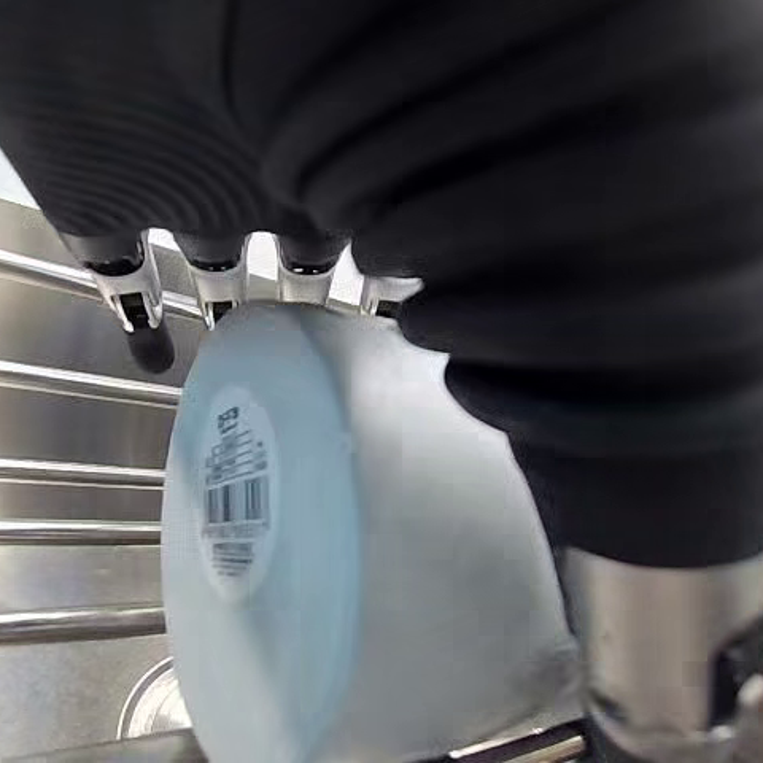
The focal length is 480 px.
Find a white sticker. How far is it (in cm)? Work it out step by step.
Pixel: (239, 441)
Opposite edges: (238, 388), (238, 600)
Apparent size = 600 - 388 = 212 px
True size ~ 4.5 cm
Distance = focal length * true size / apparent size = 480 * 4.5 / 212 = 10.2 cm
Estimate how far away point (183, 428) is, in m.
0.139
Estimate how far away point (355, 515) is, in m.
0.071
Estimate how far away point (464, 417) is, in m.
0.078
